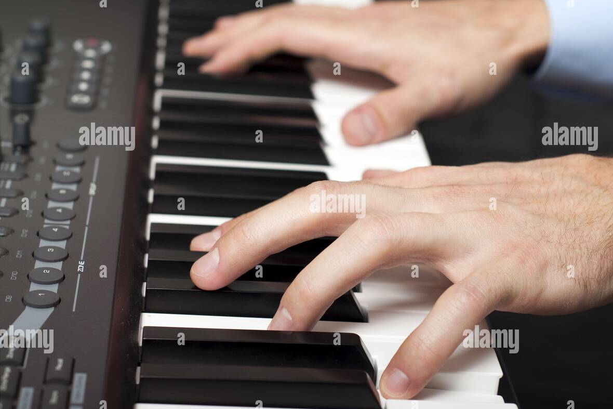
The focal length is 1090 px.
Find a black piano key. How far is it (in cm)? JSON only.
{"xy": [258, 387], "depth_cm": 41.2}
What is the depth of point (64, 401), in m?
0.391
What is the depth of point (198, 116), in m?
0.593
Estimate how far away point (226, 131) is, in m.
0.587
